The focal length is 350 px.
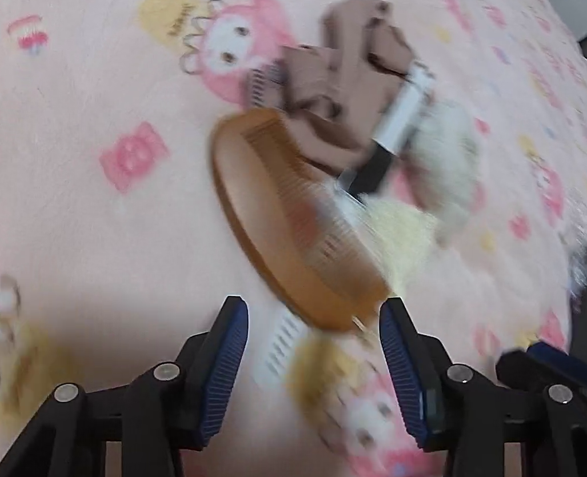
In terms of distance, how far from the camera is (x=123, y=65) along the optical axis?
0.134m

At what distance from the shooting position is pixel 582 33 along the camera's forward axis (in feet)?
3.575

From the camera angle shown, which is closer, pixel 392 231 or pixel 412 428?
pixel 412 428

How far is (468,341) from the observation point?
19.8 cm

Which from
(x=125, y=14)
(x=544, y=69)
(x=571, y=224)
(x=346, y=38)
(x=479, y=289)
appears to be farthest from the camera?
(x=544, y=69)

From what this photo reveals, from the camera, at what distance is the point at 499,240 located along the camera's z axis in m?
0.234

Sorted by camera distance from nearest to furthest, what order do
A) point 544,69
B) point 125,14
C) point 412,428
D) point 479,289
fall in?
point 412,428, point 125,14, point 479,289, point 544,69

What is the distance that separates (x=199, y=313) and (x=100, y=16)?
15.0cm

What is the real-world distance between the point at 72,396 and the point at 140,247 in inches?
2.82

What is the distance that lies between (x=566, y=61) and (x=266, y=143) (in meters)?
0.805

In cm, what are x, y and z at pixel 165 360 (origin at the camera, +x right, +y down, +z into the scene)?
(-4.9, 4.7, 12.4)

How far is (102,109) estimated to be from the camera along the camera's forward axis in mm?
127

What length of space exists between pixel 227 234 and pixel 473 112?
0.776 feet

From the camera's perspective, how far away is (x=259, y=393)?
0.462 feet

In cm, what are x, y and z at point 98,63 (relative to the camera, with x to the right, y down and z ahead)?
(-9.0, -7.8, 12.7)

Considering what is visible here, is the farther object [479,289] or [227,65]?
[479,289]

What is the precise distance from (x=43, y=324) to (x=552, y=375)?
20.4cm

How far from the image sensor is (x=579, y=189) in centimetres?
35.0

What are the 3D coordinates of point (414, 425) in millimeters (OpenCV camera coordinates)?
(27, 44, 70)

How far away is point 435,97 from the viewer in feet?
0.775

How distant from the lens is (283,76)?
6.64 inches

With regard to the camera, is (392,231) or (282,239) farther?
(392,231)

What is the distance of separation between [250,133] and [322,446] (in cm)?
15.3
